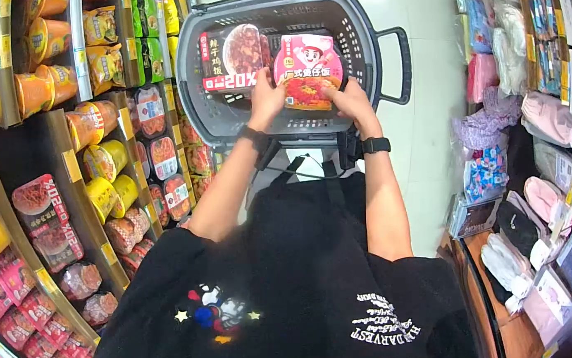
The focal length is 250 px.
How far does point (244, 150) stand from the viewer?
0.433 m

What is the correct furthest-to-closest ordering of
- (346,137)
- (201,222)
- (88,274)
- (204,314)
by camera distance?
1. (88,274)
2. (346,137)
3. (201,222)
4. (204,314)

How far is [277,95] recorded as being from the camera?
1.577 ft

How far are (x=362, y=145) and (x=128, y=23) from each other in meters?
0.896

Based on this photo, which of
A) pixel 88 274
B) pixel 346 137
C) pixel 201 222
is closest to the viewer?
pixel 201 222

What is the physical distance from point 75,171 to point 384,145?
772 millimetres

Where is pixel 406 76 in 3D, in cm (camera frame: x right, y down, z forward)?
(28.1, -21.8, 49.4)

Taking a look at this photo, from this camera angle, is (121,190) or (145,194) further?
(145,194)

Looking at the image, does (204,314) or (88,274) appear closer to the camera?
(204,314)

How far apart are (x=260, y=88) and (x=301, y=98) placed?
124mm

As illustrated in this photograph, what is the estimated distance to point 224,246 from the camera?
32.8cm

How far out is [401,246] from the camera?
0.370m

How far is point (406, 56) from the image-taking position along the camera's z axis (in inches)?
18.73

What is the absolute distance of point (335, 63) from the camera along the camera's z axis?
514 mm

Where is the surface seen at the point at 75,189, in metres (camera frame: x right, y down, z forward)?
(-0.603, 0.052, 0.550)

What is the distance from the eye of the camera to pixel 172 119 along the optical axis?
102.5cm

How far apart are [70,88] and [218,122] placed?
0.462 meters

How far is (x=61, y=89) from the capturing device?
44.2 centimetres

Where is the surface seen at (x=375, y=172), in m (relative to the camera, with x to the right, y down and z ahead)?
(0.153, -0.009, 0.414)

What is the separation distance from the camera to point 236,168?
423 millimetres

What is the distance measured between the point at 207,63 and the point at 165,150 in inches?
22.54

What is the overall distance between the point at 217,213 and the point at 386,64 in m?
0.461

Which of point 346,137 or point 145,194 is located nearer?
point 346,137
